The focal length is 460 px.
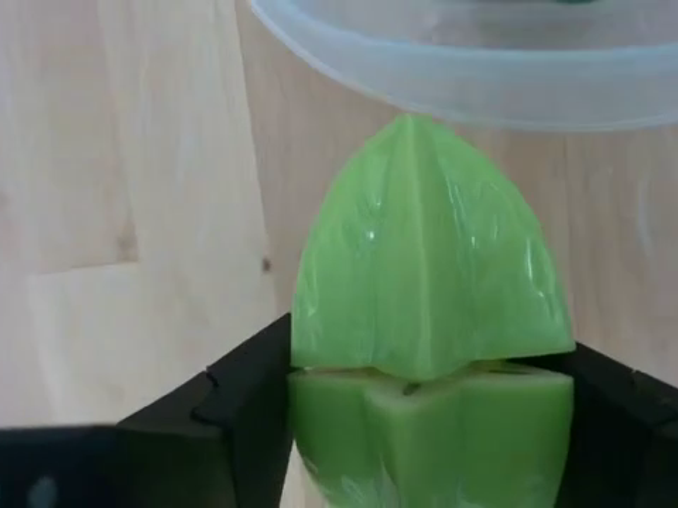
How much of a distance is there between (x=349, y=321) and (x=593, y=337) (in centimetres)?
9.1

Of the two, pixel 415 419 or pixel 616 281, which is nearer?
pixel 415 419

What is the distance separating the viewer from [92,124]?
0.160 m

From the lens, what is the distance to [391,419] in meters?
0.073

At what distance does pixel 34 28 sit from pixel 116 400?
131 millimetres

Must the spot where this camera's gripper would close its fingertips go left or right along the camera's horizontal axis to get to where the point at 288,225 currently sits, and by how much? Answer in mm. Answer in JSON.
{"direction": "left", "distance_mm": 33}

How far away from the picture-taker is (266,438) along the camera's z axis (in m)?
0.075

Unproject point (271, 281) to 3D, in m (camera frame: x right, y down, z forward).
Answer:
(-0.022, 0.009, 0.153)

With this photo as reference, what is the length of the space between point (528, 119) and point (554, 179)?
19mm

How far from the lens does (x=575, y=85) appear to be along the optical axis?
4.96 inches

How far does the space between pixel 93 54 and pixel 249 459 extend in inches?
5.80

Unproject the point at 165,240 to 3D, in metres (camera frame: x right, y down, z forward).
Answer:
(-0.058, -0.005, 0.159)

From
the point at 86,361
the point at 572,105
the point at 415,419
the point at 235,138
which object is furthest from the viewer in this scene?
the point at 86,361

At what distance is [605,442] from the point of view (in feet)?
0.216

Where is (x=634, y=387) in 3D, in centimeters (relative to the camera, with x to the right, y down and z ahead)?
(4.5, 2.0, 6.6)

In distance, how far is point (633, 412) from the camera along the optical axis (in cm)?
6.0

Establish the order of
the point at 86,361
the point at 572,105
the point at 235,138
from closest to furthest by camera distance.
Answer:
the point at 572,105 → the point at 235,138 → the point at 86,361

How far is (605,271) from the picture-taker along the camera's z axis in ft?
0.427

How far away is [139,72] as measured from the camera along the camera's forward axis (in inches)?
6.06

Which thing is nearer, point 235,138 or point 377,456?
point 377,456

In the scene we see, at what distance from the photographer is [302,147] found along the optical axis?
0.145m

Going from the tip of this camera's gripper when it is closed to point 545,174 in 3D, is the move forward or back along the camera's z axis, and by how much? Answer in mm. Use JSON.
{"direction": "forward", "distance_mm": 22}

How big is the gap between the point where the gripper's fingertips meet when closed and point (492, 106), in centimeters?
7.3

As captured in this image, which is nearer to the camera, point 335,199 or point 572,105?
point 335,199

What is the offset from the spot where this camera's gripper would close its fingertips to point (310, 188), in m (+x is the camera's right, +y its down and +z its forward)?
(-0.026, -0.041, 0.038)

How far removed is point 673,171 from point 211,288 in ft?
0.481

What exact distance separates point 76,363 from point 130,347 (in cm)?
2.3
